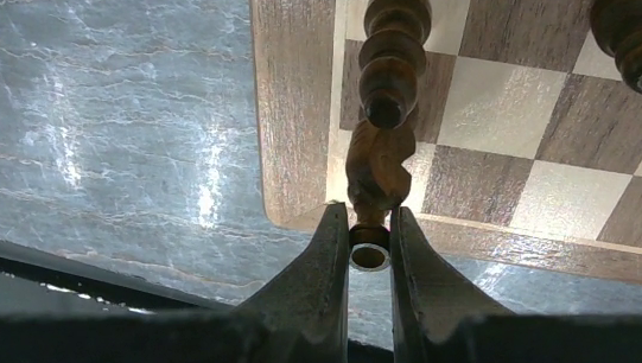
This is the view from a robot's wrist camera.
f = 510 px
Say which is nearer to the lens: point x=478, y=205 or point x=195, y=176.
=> point x=478, y=205
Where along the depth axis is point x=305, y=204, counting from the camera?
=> about 18.2 centimeters
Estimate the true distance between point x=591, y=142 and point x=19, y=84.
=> about 20.3 centimeters
